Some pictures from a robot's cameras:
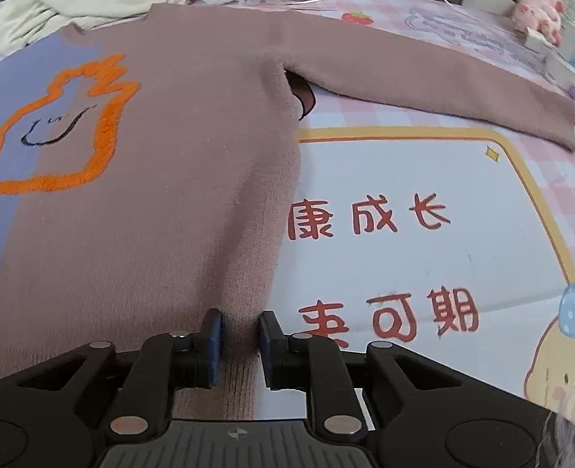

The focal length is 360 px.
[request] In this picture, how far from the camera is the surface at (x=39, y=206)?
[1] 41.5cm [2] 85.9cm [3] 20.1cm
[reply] [3]
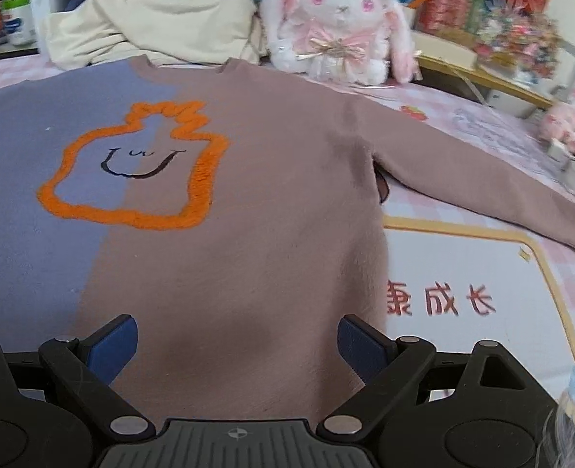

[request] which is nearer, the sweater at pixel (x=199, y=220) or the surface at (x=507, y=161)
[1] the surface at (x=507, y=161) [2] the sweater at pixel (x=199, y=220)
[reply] [2]
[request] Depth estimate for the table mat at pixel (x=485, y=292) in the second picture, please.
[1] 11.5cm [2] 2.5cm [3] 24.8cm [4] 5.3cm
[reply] [3]
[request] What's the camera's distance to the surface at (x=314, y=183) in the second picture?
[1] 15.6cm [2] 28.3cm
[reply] [2]
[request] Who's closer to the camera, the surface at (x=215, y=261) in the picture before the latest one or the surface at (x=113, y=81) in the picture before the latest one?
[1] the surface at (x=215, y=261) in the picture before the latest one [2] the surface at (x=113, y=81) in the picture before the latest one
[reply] [1]
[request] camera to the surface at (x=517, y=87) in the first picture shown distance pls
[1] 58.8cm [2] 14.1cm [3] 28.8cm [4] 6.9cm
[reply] [3]
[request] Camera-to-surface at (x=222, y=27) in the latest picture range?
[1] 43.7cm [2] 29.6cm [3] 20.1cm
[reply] [1]
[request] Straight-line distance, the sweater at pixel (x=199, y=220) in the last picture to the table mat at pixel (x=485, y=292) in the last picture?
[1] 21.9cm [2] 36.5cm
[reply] [1]
